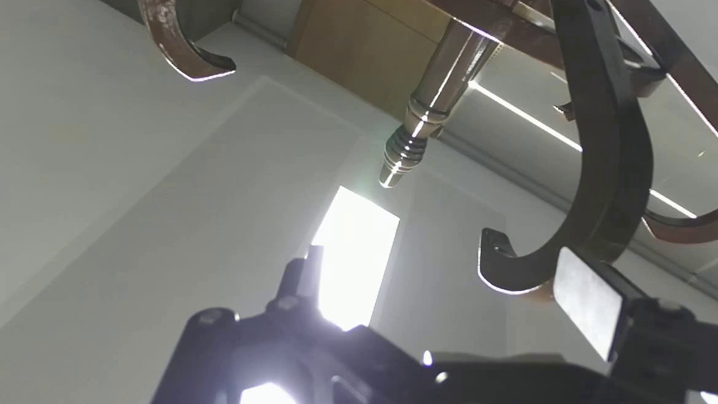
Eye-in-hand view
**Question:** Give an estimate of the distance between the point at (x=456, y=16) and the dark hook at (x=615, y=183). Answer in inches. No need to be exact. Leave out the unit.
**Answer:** 5

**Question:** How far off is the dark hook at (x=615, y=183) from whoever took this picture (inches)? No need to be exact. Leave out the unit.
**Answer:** 6

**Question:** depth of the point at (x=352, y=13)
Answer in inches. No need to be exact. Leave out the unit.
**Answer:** 92

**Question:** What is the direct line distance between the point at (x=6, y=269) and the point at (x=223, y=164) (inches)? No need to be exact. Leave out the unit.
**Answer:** 26

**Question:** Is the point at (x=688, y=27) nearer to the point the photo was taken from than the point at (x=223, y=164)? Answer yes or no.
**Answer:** no

